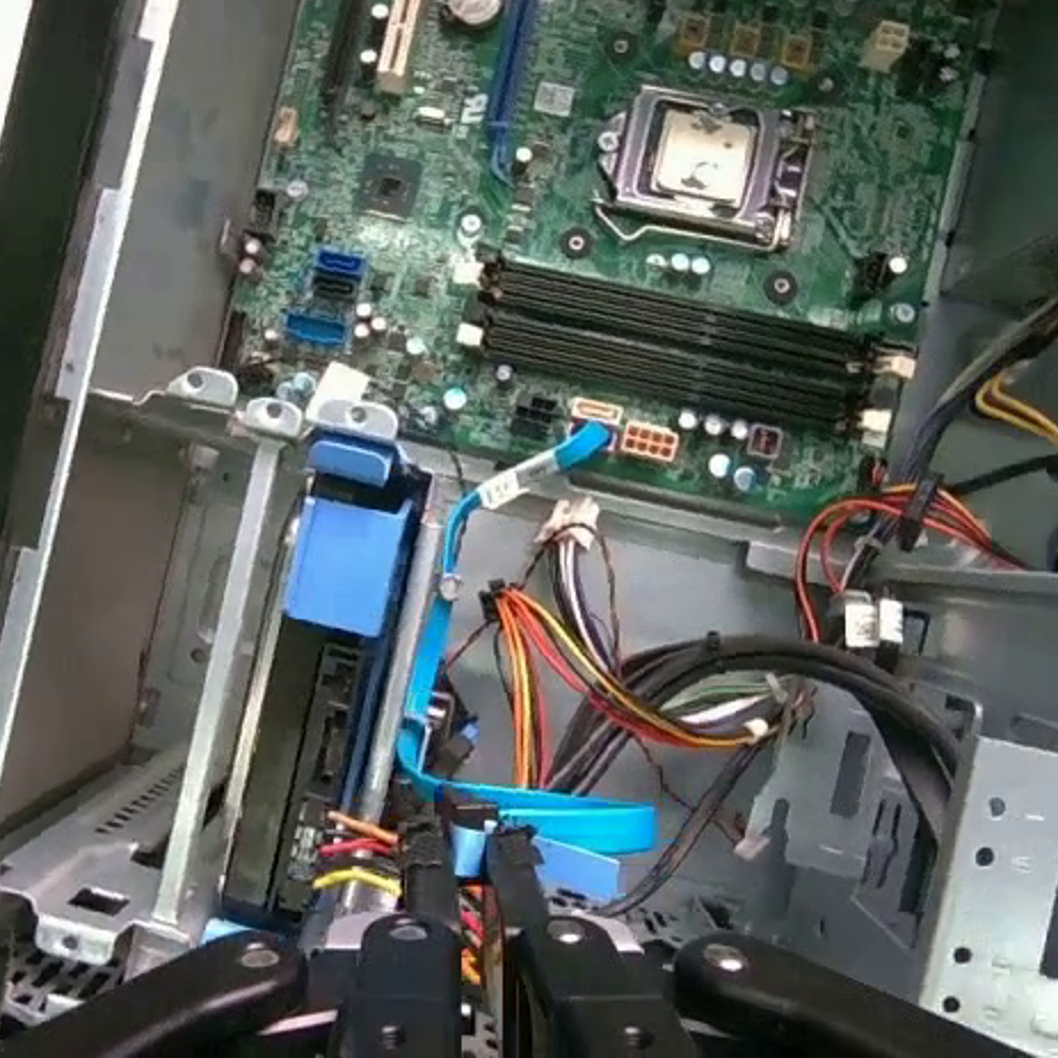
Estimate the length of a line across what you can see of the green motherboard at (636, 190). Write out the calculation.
Physical size ≈ 25.6 cm
Endpoints: (277, 116), (935, 253)
Apparent size = √((935 − 277)² + (253 − 116)²) = 672 px
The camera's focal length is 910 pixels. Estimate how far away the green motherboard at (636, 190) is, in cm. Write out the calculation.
Depth = focal length × physical size / apparent size = 910 × 25.6 / 672 = 34.7 cm
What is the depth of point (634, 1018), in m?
0.095
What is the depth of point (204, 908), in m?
0.203
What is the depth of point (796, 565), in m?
0.333
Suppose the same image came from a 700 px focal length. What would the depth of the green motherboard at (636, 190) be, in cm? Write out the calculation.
Depth = focal length × physical size / apparent size = 700 × 25.6 / 672 = 26.7 cm
